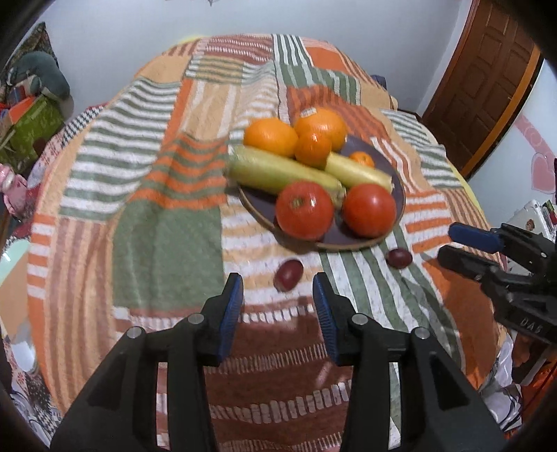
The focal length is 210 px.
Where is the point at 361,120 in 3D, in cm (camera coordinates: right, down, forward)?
(14.3, -18.2, 32.4)

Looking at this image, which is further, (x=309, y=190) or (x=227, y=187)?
(x=227, y=187)

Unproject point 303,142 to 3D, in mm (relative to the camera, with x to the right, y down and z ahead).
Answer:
(21, -74, 182)

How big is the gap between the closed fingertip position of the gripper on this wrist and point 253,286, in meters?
0.042

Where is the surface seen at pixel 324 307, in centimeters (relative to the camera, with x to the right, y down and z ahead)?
(2.0, 3.6, 8.7)

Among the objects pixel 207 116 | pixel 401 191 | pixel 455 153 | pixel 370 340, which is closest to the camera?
pixel 370 340

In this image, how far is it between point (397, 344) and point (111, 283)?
0.203 metres

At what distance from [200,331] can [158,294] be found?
0.335 ft

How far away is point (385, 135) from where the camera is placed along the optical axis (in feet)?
1.012

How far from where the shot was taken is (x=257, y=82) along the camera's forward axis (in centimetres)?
34.1

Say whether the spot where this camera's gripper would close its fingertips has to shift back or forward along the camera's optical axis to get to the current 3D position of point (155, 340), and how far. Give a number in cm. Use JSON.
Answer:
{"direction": "back", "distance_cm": 6.9}

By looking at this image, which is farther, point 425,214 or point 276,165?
point 425,214

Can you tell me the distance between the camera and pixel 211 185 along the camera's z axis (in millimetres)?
214

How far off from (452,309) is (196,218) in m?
0.266

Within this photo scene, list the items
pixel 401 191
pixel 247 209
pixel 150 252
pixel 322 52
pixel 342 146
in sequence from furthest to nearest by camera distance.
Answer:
pixel 322 52, pixel 342 146, pixel 401 191, pixel 247 209, pixel 150 252

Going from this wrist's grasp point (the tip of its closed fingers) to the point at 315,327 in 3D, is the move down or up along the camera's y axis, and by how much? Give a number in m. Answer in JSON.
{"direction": "down", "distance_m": 0.043}

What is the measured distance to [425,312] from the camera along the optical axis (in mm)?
149

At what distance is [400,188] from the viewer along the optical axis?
0.224 m

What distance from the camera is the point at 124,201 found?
0.197 m

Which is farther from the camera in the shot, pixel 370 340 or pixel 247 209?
pixel 247 209

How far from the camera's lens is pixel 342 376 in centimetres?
12.3

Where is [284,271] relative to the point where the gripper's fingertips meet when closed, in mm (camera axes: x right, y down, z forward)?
(4, 1, 28)

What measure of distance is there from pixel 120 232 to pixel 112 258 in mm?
25

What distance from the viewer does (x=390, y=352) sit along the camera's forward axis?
2.34 inches

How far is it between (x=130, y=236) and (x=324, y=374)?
19.2cm

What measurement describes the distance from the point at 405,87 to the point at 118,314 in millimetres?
2270

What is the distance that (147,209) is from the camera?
0.174m
